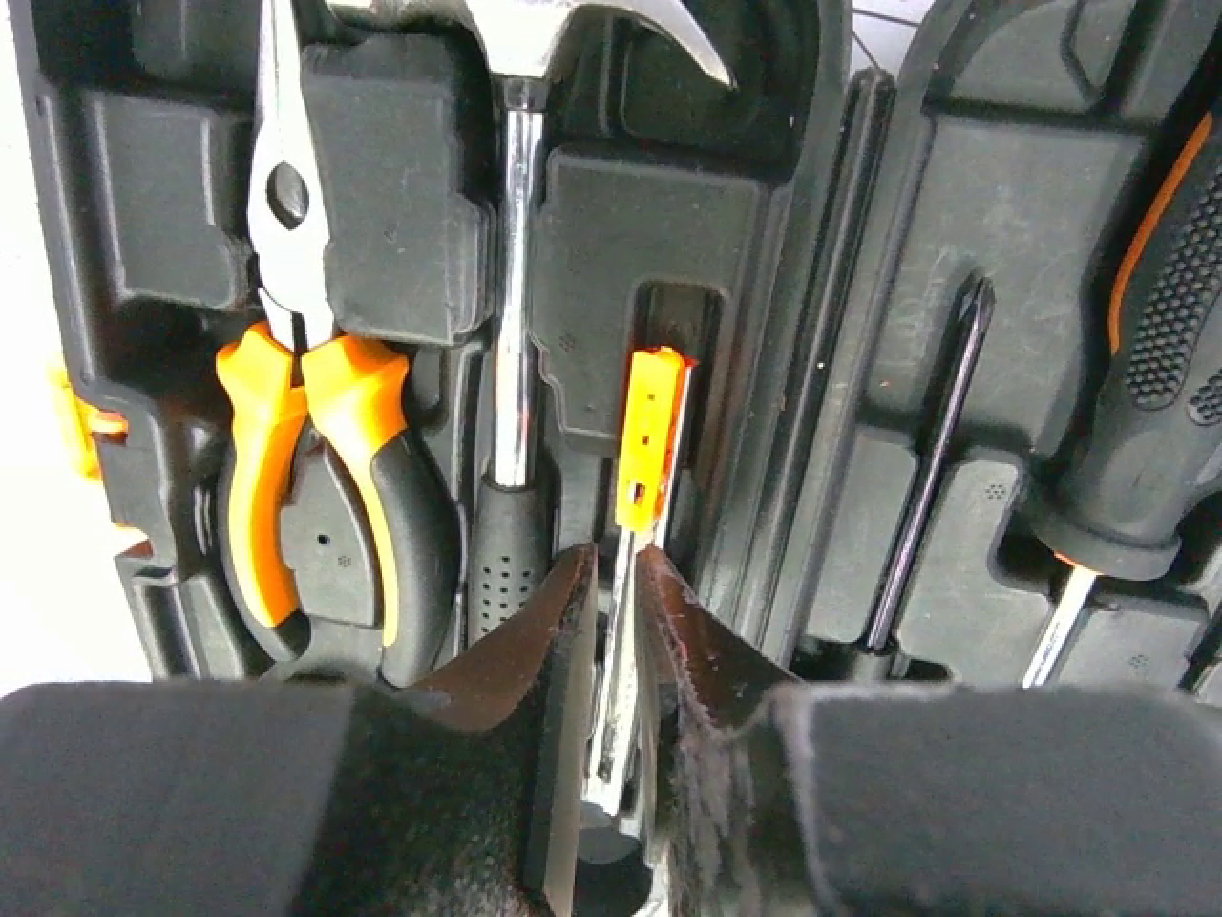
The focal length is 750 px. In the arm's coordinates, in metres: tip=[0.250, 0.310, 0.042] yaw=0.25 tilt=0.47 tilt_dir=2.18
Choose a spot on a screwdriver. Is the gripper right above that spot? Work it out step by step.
Screwdriver: pixel (1138, 472)
Going straight down, the gripper lands at: (622, 536)
Error right in the image: about 0.094 m
Error up in the image: about 0.024 m
Image right, in the arm's axes = (cos(yaw), sin(yaw)) = (cos(0.25), sin(0.25)) = (0.969, 0.247)
Image up, in the arm's axes = (-sin(yaw), cos(yaw)) = (-0.247, 0.969)
Move = error right * image right + error up * image up = 0.094 * (0.969, 0.247) + 0.024 * (-0.247, 0.969) = (0.085, 0.046) m
New position = tip + move = (0.250, 0.310) + (0.085, 0.046) = (0.335, 0.356) m
Distance to move = sqrt(0.085^2 + 0.046^2) = 0.097 m
Lined up (within 0.02 m)? 0.097 >= 0.02, so no
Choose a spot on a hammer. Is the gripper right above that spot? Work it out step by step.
Hammer: pixel (520, 33)
Going straight down, the gripper lands at: (622, 536)
Error right in the image: about -0.018 m
Error up in the image: about 0.093 m
Image right, in the arm's axes = (cos(yaw), sin(yaw)) = (cos(0.25), sin(0.25)) = (0.969, 0.247)
Image up, in the arm's axes = (-sin(yaw), cos(yaw)) = (-0.247, 0.969)
Move = error right * image right + error up * image up = -0.018 * (0.969, 0.247) + 0.093 * (-0.247, 0.969) = (-0.040, 0.086) m
New position = tip + move = (0.250, 0.310) + (-0.040, 0.086) = (0.210, 0.396) m
Distance to move = sqrt((-0.040)^2 + 0.086^2) = 0.095 m
Lined up (within 0.02 m)? 0.095 >= 0.02, so no
